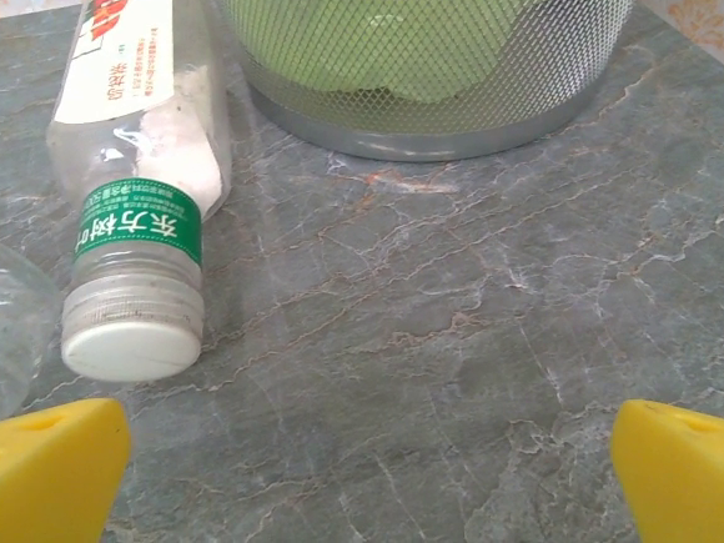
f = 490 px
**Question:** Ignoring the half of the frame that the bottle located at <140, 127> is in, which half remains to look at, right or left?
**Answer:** right

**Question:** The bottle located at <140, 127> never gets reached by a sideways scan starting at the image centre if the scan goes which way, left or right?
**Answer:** right

